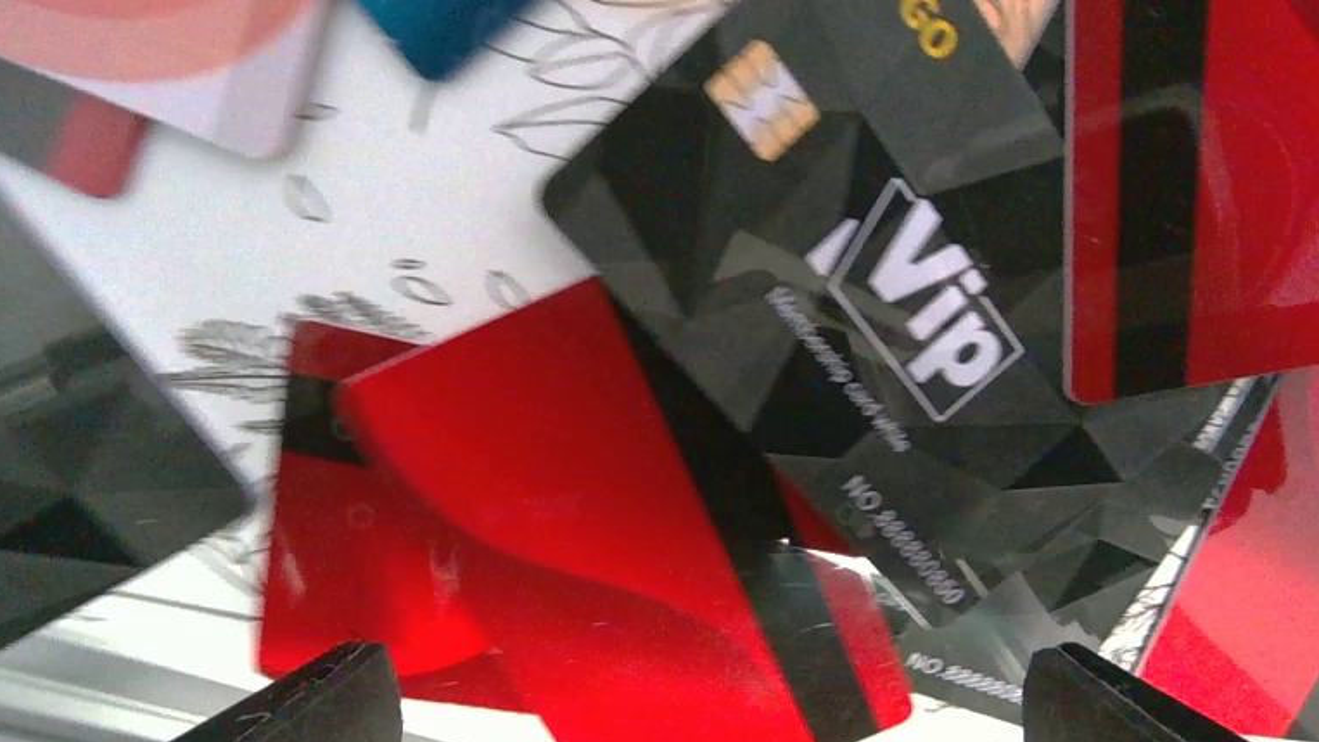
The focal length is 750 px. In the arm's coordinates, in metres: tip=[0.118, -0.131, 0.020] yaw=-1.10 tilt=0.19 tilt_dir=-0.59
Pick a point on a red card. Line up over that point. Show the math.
Red card: at (619, 535)
Going straight down, the gripper lands at: (696, 612)
Offset right in the picture ≈ -0.010 m
Offset up in the picture ≈ 0.014 m
Picture right, in the arm's axes = (cos(yaw), sin(yaw)) = (cos(-1.10), sin(-1.10)) = (0.454, -0.891)
Picture up, in the arm's axes = (-sin(yaw), cos(yaw)) = (0.891, 0.454)
Move = offset right × picture right + offset up × picture up = -0.010 × (0.454, -0.891) + 0.014 × (0.891, 0.454) = (0.008, 0.015) m
Target = tip + move = (0.118, -0.131) + (0.008, 0.015) = (0.126, -0.116) m
Distance to move = √(0.008² + 0.015²) = 0.017 m
Already lined up (within 0.02 m)? 0.017 < 0.02, so yes
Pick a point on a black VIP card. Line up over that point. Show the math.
Black VIP card: at (898, 312)
Going straight down, the gripper lands at: (696, 612)
Offset right in the picture ≈ 0.028 m
Offset up in the picture ≈ 0.043 m
Picture right, in the arm's axes = (cos(yaw), sin(yaw)) = (cos(-1.10), sin(-1.10)) = (0.454, -0.891)
Picture up, in the arm's axes = (-sin(yaw), cos(yaw)) = (0.891, 0.454)
Move = offset right × picture right + offset up × picture up = 0.028 × (0.454, -0.891) + 0.043 × (0.891, 0.454) = (0.051, -0.005) m
Target = tip + move = (0.118, -0.131) + (0.051, -0.005) = (0.169, -0.136) m
Distance to move = √(0.051² + (-0.005)²) = 0.051 m
Already lined up (within 0.02 m)? 0.051 ≥ 0.02, so no
